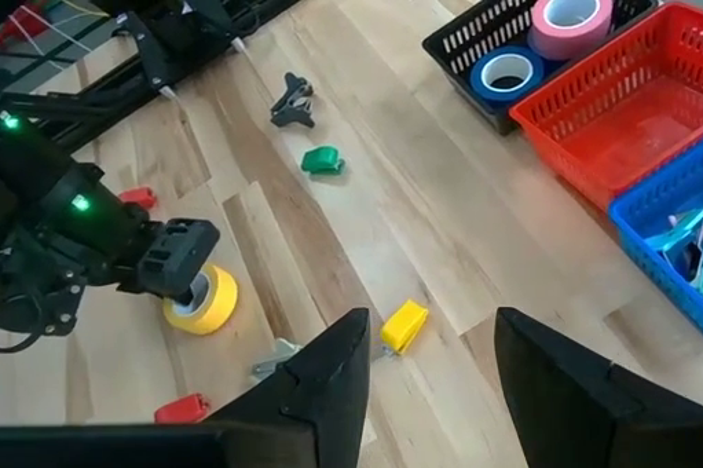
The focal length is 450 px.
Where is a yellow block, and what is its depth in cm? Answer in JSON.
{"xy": [405, 324], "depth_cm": 33.0}
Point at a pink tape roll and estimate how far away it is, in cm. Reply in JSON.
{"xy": [570, 21], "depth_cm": 37.6}
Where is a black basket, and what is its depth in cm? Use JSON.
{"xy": [493, 22], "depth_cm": 40.8}
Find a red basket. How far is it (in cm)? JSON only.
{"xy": [610, 121], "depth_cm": 36.6}
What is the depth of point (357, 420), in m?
0.086
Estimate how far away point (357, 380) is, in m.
0.084
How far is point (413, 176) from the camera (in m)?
0.406
